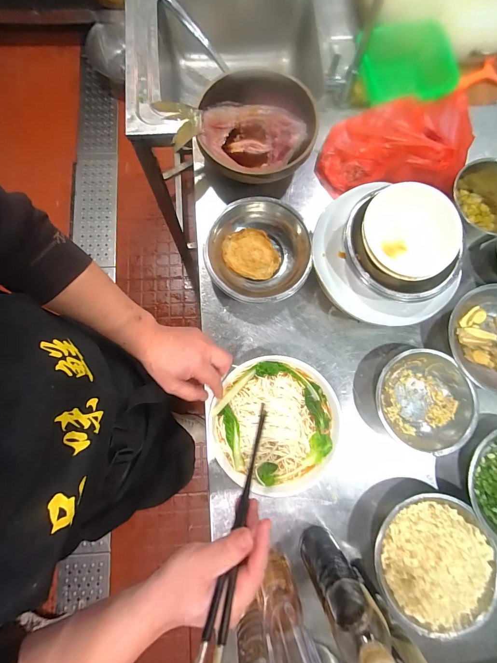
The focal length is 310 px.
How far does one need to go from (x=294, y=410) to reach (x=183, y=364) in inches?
7.53

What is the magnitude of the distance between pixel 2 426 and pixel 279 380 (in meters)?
0.35

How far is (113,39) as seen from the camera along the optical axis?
4.523ft

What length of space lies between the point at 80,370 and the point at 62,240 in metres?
0.15

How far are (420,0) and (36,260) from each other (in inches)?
38.01

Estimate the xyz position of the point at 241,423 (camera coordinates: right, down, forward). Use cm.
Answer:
(-1.2, 13.6, 47.8)

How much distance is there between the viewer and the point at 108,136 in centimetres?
146.5

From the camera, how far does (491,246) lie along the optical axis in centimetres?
61.3

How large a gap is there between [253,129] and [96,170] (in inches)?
46.69

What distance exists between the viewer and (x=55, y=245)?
12.85 inches

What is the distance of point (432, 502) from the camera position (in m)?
0.51

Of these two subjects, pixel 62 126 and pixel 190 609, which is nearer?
pixel 190 609

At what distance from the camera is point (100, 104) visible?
1.45 metres

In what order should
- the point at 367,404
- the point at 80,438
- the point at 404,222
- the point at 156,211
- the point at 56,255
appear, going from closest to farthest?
1. the point at 80,438
2. the point at 56,255
3. the point at 404,222
4. the point at 367,404
5. the point at 156,211

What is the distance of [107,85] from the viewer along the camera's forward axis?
4.720 feet

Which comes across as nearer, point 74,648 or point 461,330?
point 74,648

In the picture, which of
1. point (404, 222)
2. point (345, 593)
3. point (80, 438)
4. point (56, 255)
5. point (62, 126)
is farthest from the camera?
point (62, 126)

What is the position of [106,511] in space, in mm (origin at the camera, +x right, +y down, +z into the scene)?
(-171, 213, 379)

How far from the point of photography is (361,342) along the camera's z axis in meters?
0.57

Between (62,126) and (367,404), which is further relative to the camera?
(62,126)

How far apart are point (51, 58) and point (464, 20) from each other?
1.80m

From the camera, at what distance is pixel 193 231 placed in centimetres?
146.9

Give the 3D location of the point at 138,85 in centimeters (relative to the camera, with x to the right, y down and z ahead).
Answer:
(-25.2, -56.5, 66.5)
